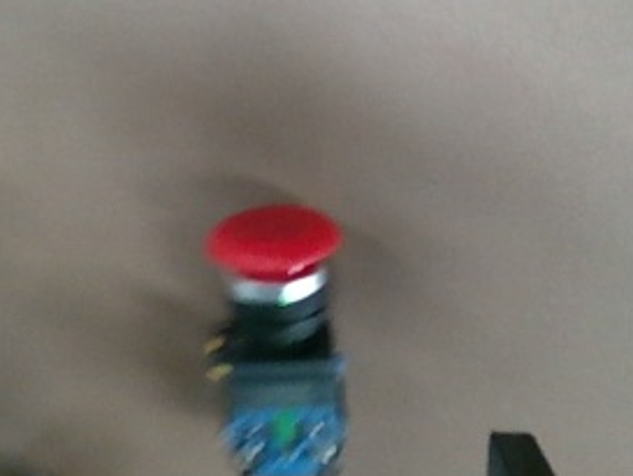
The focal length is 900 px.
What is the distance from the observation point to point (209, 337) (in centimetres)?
29.6

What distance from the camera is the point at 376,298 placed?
293 mm

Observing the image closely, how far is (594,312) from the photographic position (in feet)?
0.97

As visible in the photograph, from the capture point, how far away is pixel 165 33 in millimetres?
264

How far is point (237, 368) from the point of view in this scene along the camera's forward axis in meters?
0.27

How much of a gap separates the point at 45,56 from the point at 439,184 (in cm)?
12.7

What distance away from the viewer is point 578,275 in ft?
0.96

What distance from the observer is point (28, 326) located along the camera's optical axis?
29.3cm

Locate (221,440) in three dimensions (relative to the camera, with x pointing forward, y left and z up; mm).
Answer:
(309, 32, -66)

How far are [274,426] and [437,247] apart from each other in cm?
7.4

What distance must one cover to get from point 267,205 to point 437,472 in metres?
0.11

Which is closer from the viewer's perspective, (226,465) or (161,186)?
(161,186)

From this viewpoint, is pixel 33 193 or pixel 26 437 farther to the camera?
pixel 26 437

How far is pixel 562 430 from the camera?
0.31 meters

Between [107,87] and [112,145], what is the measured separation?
0.059ft

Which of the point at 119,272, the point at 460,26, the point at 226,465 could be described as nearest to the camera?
the point at 460,26

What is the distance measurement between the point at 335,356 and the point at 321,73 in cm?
8.5

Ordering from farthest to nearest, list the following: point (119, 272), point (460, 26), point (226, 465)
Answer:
1. point (226, 465)
2. point (119, 272)
3. point (460, 26)

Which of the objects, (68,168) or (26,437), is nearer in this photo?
(68,168)

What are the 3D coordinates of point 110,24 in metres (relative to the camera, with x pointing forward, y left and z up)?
(0.262, 0.062, 0.064)

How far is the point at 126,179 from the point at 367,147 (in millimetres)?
76

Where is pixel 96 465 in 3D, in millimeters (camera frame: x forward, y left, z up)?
(311, 74, -76)

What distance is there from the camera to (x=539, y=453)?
143 mm
